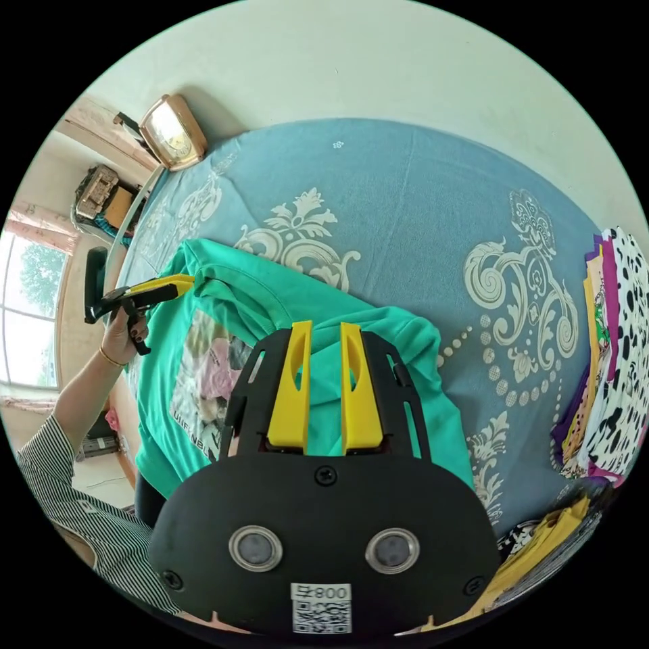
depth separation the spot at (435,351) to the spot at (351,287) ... 7.0 centimeters
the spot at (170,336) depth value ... 43.1 centimeters
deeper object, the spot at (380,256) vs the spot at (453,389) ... the spot at (380,256)
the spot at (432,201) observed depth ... 27.1 centimeters
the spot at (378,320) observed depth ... 26.5 centimeters
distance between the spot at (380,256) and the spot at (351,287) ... 7.3 centimeters
